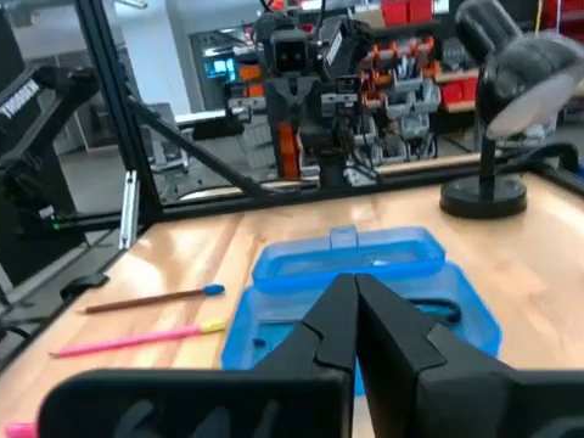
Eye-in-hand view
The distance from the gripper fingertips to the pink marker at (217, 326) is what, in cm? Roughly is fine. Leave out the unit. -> 33
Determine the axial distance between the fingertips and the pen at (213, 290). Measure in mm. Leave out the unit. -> 313
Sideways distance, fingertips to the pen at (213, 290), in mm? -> 131 to the left
